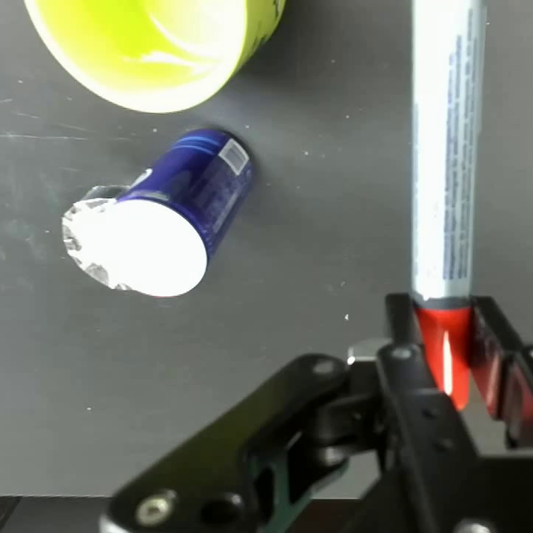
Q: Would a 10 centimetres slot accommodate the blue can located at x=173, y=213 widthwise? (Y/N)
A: Y.
